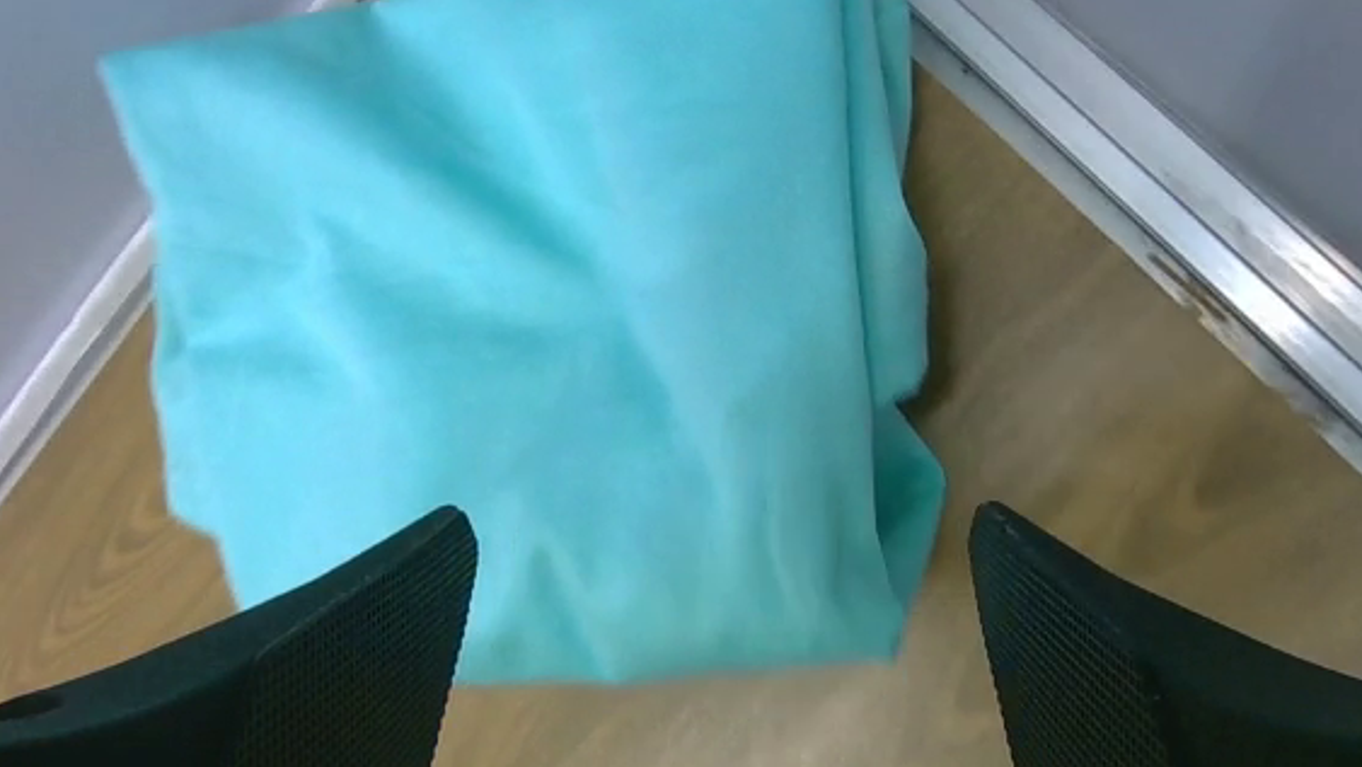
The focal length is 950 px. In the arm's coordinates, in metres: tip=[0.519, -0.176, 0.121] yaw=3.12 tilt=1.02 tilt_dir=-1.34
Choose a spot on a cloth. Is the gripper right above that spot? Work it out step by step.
Cloth: pixel (540, 243)
Going straight down, the gripper lands at: (819, 520)
Offset right in the picture ≈ -0.084 m
Offset up in the picture ≈ 0.072 m
Picture right, in the arm's axes = (cos(yaw), sin(yaw)) = (cos(3.12), sin(3.12)) = (-1.000, 0.022)
Picture up, in the arm's axes = (-sin(yaw), cos(yaw)) = (-0.022, -1.000)
Move = offset right × picture right + offset up × picture up = -0.084 × (-1.000, 0.022) + 0.072 × (-0.022, -1.000) = (0.082, -0.074) m
Target = tip + move = (0.519, -0.176) + (0.082, -0.074) = (0.601, -0.250) m
Distance to move = √(0.082² + (-0.074)²) = 0.110 m
Lined up (within 0.02 m)? 0.110 ≥ 0.02, so no
